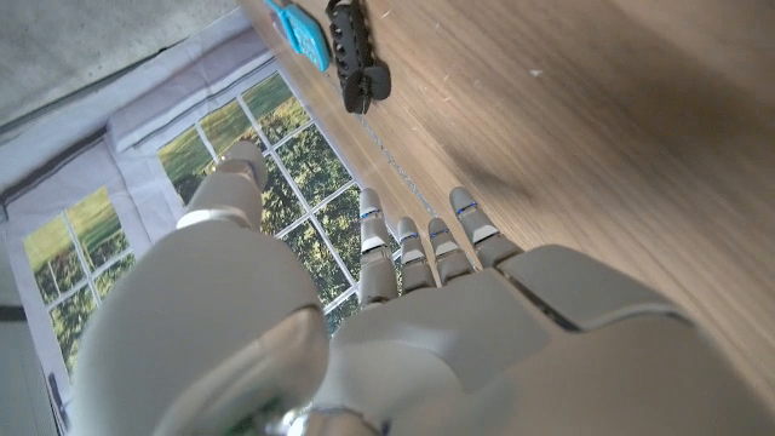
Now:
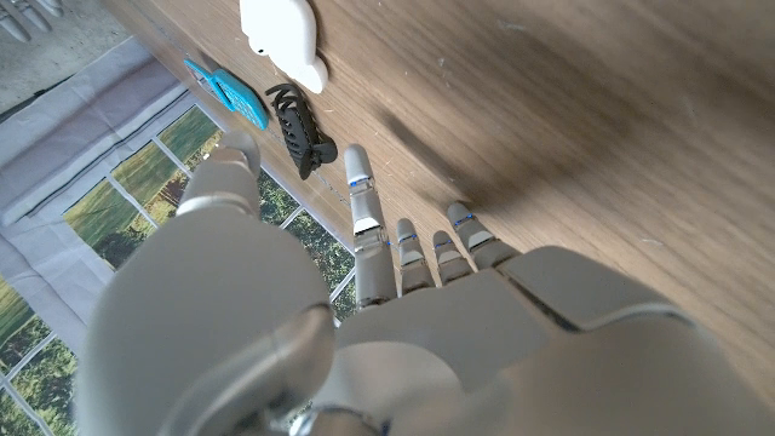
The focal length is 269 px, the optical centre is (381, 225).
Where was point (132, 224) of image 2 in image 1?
[206, 169]
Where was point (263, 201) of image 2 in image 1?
[319, 168]
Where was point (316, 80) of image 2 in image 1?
out of view
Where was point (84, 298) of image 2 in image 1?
[157, 224]
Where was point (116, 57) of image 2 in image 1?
[224, 24]
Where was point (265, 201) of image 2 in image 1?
[321, 169]
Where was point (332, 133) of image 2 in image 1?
[387, 54]
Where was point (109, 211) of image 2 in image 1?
[191, 154]
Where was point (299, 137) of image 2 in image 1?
[350, 54]
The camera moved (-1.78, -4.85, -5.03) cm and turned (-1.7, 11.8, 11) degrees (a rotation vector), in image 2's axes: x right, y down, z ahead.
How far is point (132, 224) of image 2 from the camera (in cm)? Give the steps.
Same point in image 1: (206, 169)
Lens distortion: small
Without the rotation = (206, 169) rotated by (1.7, -11.8, -11) degrees = (102, 197)
Shift in x = 102 - 132 = -30 px
Pixels from centre = 102 - 381 = -279 px
Depth = (focal length · move right - pixels from centre · move ahead) / shift = (269 · (-1.78) - (-279) · (-5.03)) / (-30) = (-478.82 - 1403.37) / (-30) = -1882.19 / (-30) = 62.7 cm
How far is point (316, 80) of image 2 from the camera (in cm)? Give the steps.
Same point in image 1: out of view, so can't triangulate
Depth by eye ≈ 18.6 cm
